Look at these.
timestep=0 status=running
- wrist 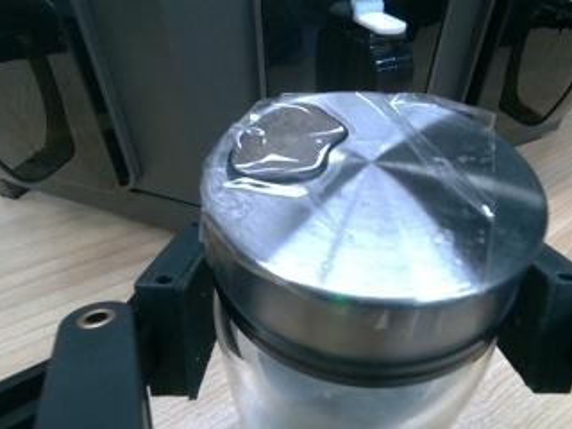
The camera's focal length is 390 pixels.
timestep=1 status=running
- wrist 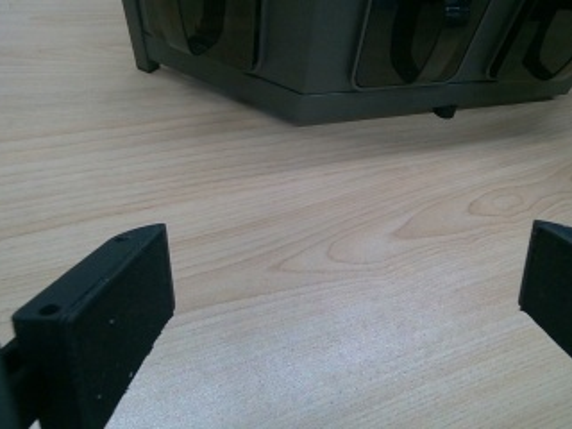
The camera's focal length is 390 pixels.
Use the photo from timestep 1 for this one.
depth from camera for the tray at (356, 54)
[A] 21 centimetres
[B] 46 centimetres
[A] 21 centimetres
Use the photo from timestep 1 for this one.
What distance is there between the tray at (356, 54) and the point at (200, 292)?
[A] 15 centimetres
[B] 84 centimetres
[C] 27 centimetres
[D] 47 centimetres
[A] 15 centimetres
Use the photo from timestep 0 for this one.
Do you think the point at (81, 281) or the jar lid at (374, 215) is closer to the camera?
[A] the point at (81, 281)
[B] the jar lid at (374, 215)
[B] the jar lid at (374, 215)
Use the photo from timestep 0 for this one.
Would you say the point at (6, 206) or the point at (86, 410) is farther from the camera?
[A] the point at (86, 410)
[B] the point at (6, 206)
[B] the point at (6, 206)
